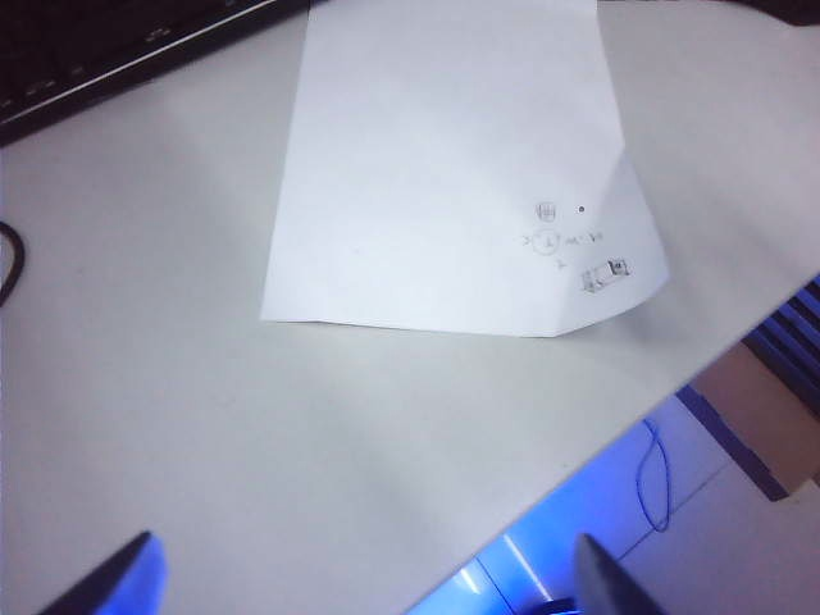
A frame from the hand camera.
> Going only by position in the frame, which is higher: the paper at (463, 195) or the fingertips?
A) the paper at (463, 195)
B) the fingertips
A
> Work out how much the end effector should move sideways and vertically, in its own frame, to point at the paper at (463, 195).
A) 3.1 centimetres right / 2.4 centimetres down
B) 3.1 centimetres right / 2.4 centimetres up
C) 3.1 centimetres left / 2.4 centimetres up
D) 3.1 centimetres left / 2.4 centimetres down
A
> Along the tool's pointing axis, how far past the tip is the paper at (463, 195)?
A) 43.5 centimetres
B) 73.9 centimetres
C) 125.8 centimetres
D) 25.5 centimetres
D
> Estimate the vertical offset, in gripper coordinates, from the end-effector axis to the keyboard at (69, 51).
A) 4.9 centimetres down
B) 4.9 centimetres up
B
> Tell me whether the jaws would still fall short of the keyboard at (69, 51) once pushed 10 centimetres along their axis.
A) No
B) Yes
B
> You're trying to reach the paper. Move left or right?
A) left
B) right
B
